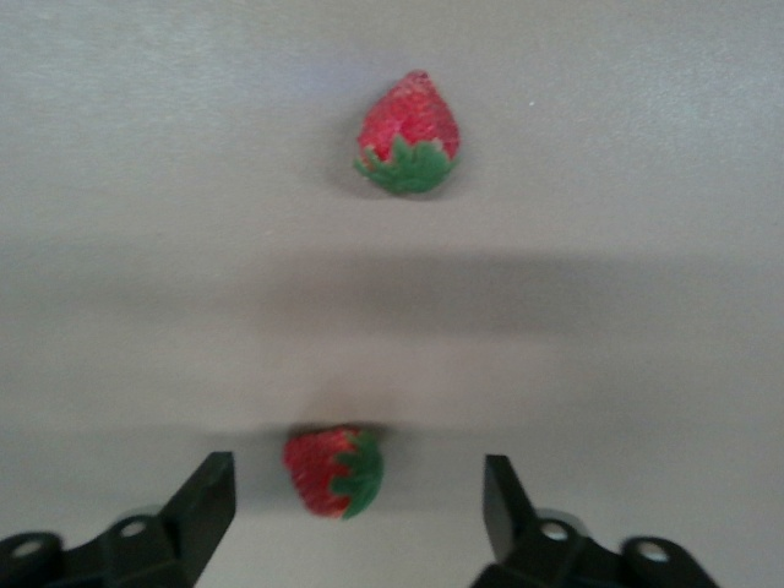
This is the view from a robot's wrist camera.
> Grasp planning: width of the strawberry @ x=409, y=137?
That'd be about 0.031 m.
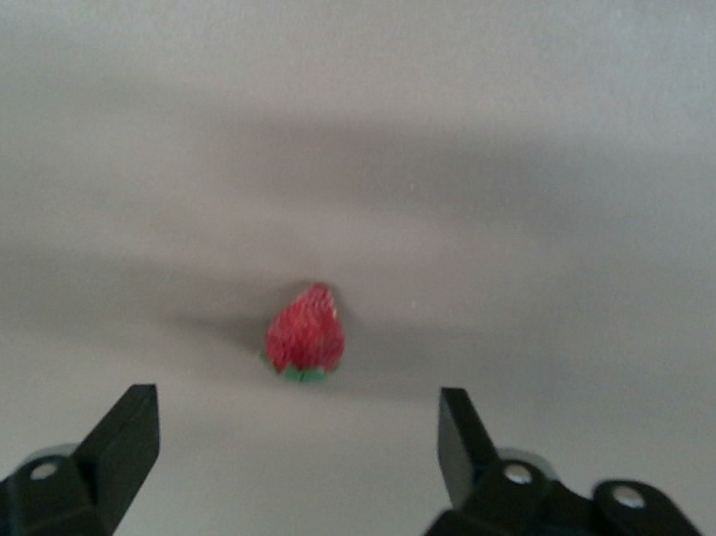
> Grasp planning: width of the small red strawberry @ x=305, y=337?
That'd be about 0.031 m.
